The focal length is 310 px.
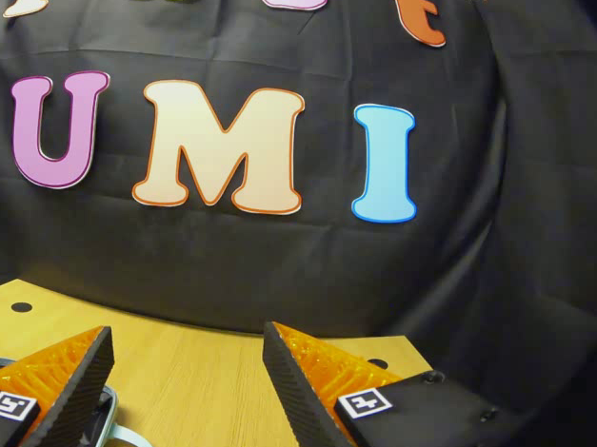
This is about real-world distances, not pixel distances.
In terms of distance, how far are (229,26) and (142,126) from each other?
14.69 inches

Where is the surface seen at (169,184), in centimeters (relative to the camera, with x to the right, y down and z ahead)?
(-26.9, -9.4, 59.6)

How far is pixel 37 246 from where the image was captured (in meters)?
0.55

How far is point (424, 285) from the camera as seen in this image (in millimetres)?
829

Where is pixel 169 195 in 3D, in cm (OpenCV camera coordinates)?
(-27.0, -6.6, 60.0)

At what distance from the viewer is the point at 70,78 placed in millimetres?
480

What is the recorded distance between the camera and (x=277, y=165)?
0.65 meters

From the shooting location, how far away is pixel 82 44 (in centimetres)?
48.8

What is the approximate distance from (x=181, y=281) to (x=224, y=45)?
65.0cm

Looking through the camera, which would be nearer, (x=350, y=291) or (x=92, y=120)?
(x=92, y=120)

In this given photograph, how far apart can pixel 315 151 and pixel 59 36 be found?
751 mm

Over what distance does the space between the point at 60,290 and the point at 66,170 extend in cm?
38.2

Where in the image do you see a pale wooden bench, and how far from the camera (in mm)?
(190, 406), 431 mm

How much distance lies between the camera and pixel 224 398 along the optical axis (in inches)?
18.90

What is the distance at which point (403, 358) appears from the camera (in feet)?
2.40

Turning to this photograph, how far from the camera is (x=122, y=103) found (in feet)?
1.77

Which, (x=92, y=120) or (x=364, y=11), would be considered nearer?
(x=92, y=120)
